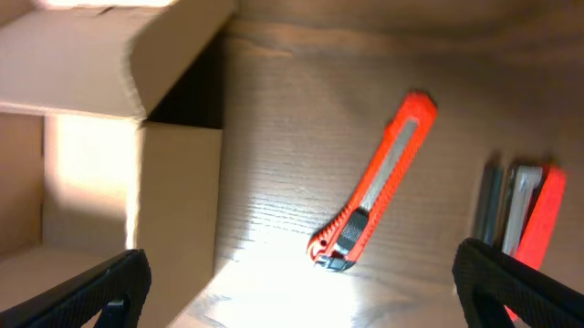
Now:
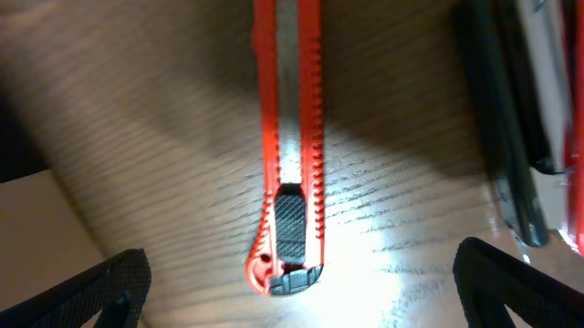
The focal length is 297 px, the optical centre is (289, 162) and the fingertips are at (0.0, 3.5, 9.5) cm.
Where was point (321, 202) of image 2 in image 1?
[374, 226]
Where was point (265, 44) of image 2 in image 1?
[391, 137]
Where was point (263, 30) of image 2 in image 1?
[394, 130]
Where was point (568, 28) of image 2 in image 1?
[530, 206]
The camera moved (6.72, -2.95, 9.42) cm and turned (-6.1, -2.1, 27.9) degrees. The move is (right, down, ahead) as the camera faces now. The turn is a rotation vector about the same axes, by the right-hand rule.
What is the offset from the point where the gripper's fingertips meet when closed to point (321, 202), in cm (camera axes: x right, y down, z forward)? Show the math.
Same point in image 1: (374, 226)
Lens distortion: small
Corrected for the turn = (374, 226) rotated by (6.1, 2.1, -27.9) degrees = (397, 146)
Parallax in x = 397 - 321 = 76 px
Pixels from centre = 397 - 289 = 108 px
Depth = (focal length × move right - pixels from centre × move ahead) / parallax = (297 × 6.72 - 108 × 9.42) / 76 = (1995.84 - 1017.36) / 76 = 978.48 / 76 = 12.9 cm
Right of the camera = (x - centre x) × depth / focal length = (321 - 289) × 12.9 / 297 = 1.4 cm
Down from the camera = (y - centre y) × depth / focal length = (202 - 162) × 12.9 / 297 = 1.7 cm
Offset = (right, down, depth) - fingertips = (1.4, 1.7, 12.9) - (0.0, 3.5, 9.5) = (1.4, -1.8, 3.4) cm
Is that point where the fingertips would close? no
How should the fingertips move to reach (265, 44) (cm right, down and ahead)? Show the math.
Same point in image 1: (391, 137)
Lens distortion: small
Corrected for the turn = (391, 137) rotated by (6.1, 2.1, -27.9) degrees = (373, 56)
Parallax in x = 373 - 265 = 108 px
Pixels from centre = 373 - 289 = 84 px
Depth = (focal length × move right - pixels from centre × move ahead) / parallax = (297 × 6.72 - 84 × 9.42) / 108 = (1995.84 - 791.28) / 108 = 1204.56 / 108 = 11.2 cm
Right of the camera = (x - centre x) × depth / focal length = (265 - 289) × 11.2 / 297 = -0.9 cm
Down from the camera = (y - centre y) × depth / focal length = (44 - 162) × 11.2 / 297 = -4.4 cm
Offset = (right, down, depth) - fingertips = (-0.9, -4.4, 11.2) - (0.0, 3.5, 9.5) = (-0.9, -7.9, 1.7) cm
Is that point where the fingertips would close? no
